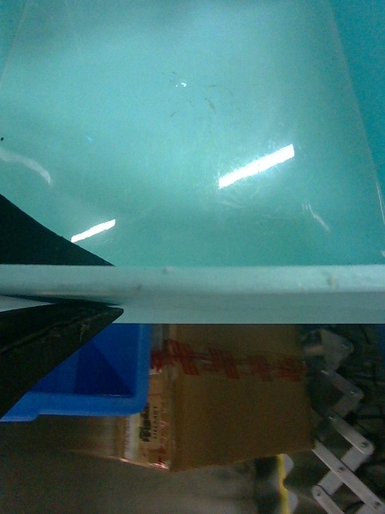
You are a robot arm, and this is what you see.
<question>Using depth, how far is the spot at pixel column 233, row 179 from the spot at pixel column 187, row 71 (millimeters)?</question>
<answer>76 mm.</answer>
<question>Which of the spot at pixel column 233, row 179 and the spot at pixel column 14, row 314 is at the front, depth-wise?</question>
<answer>The spot at pixel column 14, row 314.</answer>
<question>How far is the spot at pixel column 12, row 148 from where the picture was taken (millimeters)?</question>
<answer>174 mm.</answer>
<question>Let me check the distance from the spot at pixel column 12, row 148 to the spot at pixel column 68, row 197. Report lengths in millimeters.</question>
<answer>49 mm.</answer>
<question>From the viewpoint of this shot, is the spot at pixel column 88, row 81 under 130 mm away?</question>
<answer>Nope.</answer>
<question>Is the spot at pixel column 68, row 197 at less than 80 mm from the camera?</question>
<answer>Nope.</answer>
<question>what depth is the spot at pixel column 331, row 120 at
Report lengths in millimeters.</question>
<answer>168 mm.</answer>
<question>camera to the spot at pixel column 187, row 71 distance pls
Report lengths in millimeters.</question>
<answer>184 mm.</answer>
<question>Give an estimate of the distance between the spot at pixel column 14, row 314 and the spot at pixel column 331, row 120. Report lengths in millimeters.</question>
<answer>172 mm.</answer>
